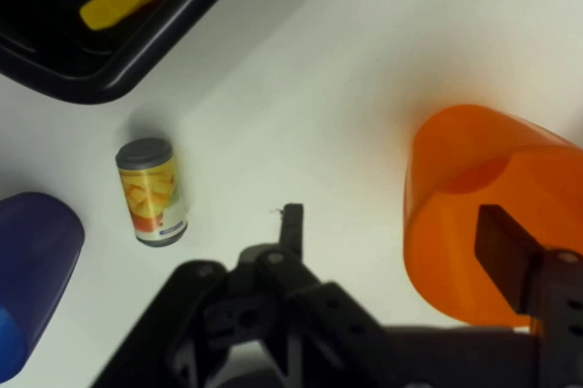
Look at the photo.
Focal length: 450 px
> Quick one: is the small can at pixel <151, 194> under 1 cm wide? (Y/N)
N
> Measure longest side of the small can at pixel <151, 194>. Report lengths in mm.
Probably 57 mm.
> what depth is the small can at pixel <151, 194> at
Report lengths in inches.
Roughly 8.7 in from the viewpoint.
